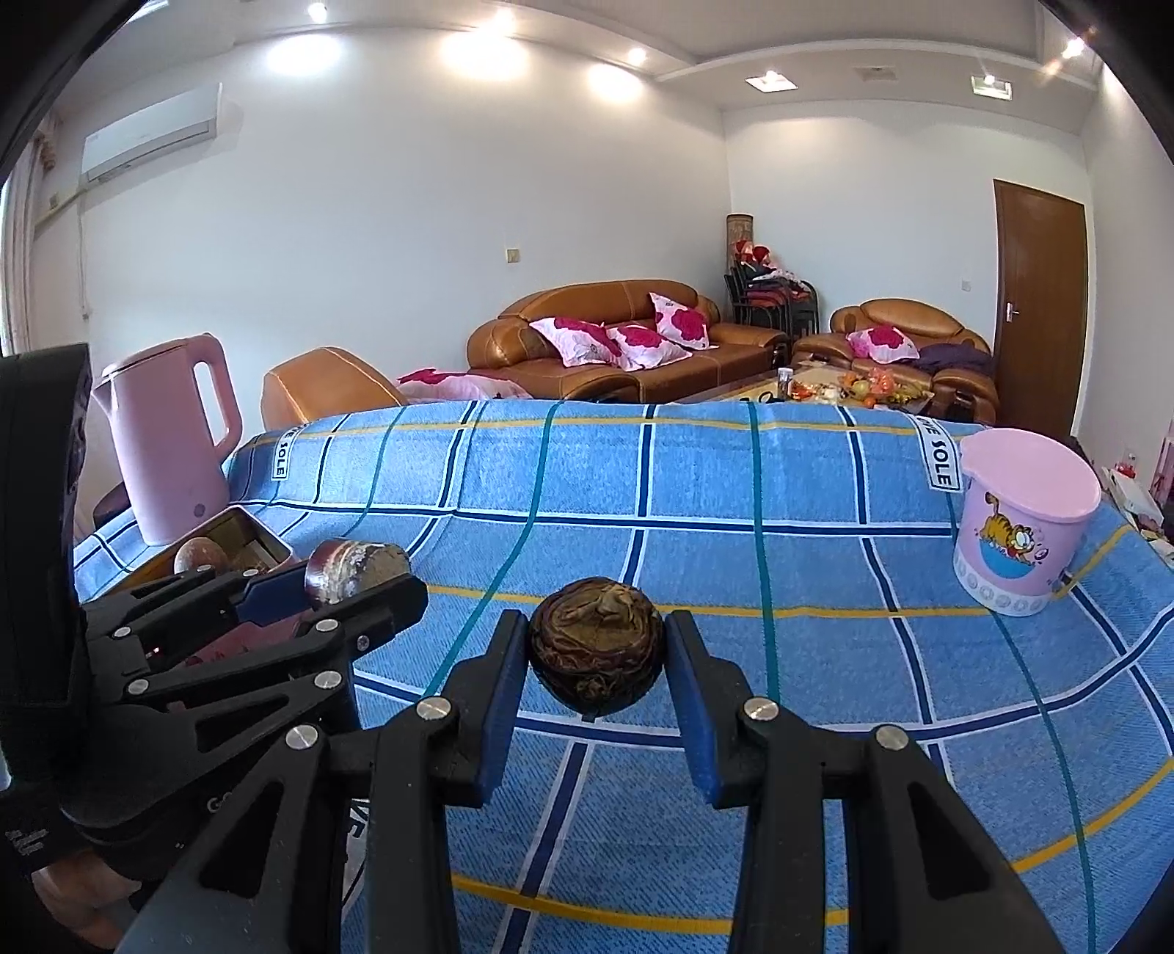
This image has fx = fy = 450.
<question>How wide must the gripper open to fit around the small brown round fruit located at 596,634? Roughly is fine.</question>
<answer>4 centimetres</answer>
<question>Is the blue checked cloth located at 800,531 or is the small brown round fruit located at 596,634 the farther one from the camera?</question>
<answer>the blue checked cloth</answer>
